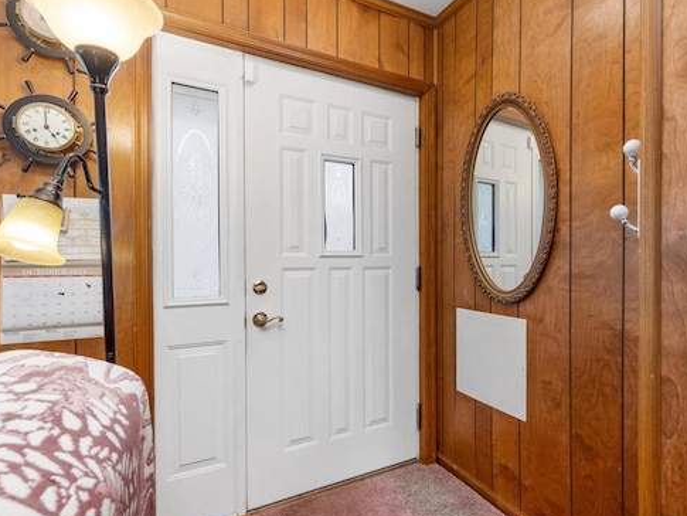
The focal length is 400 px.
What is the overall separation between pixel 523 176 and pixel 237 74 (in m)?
1.30

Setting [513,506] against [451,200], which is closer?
[513,506]

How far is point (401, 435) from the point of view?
2090mm

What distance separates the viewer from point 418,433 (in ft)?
6.98

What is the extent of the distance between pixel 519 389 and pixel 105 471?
156 cm

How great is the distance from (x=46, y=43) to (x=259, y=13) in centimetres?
79

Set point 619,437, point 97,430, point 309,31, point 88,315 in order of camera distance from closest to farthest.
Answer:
1. point 97,430
2. point 619,437
3. point 88,315
4. point 309,31

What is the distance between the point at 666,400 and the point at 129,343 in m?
1.65

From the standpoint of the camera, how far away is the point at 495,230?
5.78ft

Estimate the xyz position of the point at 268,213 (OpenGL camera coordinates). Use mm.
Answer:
(-327, 196, -1820)

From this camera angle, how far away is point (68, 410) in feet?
1.69

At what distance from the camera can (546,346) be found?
149 cm

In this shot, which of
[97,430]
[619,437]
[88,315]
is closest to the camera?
[97,430]

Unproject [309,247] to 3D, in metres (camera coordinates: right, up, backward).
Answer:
(-0.15, 0.05, -1.90)

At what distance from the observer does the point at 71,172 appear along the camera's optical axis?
1505mm

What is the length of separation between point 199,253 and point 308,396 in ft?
2.70

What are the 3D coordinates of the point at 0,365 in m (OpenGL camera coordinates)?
(-0.48, -0.15, -0.60)

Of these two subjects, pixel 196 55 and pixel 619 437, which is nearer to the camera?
pixel 619 437

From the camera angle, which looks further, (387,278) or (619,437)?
(387,278)

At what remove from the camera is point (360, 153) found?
2007 mm

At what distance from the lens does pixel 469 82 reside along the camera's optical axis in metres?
1.92

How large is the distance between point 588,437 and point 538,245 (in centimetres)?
72

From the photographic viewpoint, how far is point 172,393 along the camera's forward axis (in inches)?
65.2
